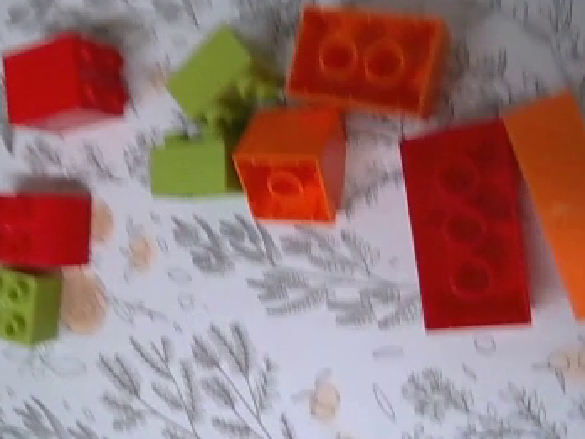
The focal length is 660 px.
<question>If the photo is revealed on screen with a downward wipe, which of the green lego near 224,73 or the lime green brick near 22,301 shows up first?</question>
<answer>the green lego</answer>
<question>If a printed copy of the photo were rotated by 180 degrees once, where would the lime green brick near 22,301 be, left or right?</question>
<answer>right</answer>
